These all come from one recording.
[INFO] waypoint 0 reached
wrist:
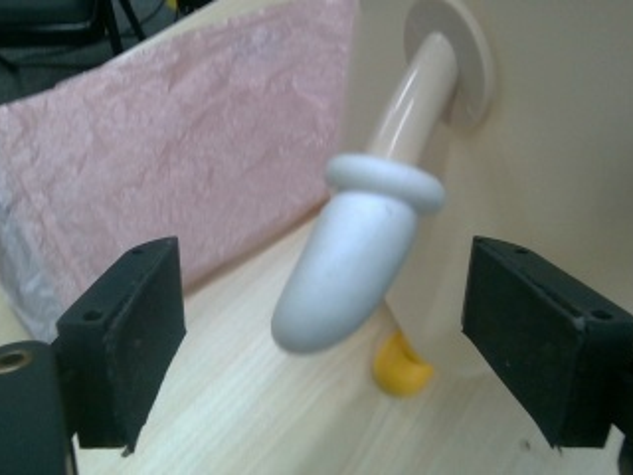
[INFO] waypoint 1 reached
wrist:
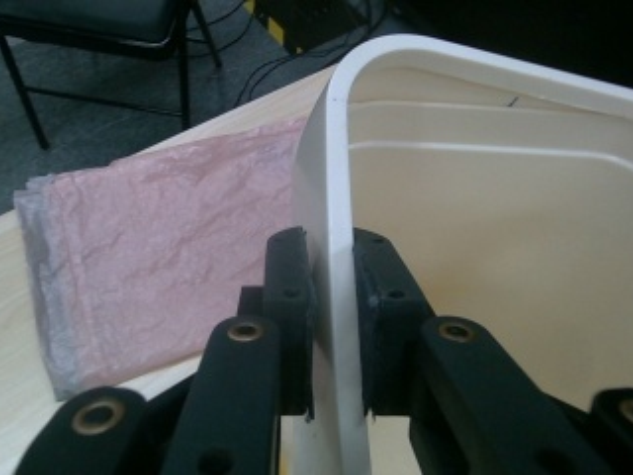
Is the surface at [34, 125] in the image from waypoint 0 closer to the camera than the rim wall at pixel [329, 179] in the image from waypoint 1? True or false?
False

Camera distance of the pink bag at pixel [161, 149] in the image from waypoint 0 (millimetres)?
346 millimetres

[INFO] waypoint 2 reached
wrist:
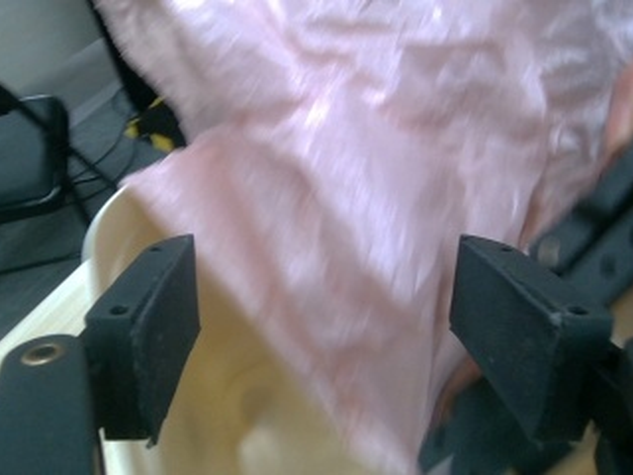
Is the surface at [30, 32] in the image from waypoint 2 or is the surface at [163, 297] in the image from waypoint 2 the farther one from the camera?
The surface at [30, 32] in the image from waypoint 2

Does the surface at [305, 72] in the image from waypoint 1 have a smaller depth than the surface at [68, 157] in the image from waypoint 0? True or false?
False

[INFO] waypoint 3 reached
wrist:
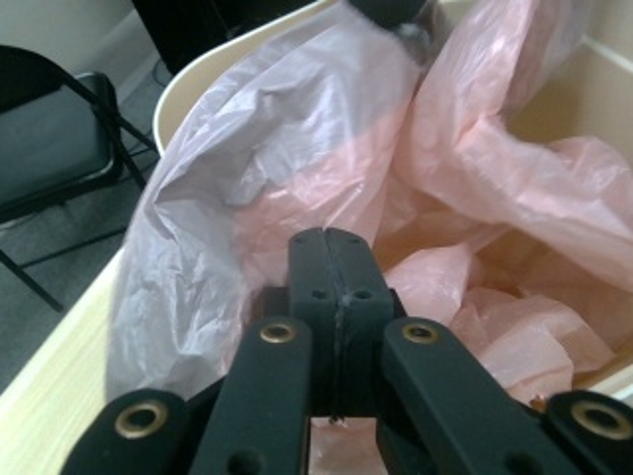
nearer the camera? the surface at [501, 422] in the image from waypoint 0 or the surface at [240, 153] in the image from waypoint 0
The surface at [501, 422] in the image from waypoint 0

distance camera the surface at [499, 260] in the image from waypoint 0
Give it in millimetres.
90 millimetres

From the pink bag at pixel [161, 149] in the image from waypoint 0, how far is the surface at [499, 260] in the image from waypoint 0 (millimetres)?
314 millimetres

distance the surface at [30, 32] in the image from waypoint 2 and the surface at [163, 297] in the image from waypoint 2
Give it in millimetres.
1785 millimetres

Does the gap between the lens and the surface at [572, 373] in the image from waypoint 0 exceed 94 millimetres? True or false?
False

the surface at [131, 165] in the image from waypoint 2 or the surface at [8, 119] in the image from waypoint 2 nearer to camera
The surface at [8, 119] in the image from waypoint 2

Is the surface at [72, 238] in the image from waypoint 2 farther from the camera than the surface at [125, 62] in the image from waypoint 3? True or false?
False

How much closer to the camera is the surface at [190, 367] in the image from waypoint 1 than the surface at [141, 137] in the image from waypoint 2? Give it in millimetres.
1208 millimetres

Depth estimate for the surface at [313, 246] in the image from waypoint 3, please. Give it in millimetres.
105 millimetres

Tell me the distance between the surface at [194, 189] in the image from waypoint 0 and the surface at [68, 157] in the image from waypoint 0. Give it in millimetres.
102 millimetres

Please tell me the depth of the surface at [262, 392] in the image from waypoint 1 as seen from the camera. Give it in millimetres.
57 millimetres

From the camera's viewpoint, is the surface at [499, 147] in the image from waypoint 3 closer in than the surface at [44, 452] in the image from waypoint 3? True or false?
True

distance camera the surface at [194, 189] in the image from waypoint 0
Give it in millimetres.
331 millimetres

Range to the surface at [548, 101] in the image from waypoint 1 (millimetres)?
178 millimetres

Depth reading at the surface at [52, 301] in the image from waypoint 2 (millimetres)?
466 millimetres

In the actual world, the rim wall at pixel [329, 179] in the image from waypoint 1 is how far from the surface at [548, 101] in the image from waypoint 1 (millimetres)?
126 millimetres

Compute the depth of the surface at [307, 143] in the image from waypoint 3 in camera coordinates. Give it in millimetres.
130 millimetres

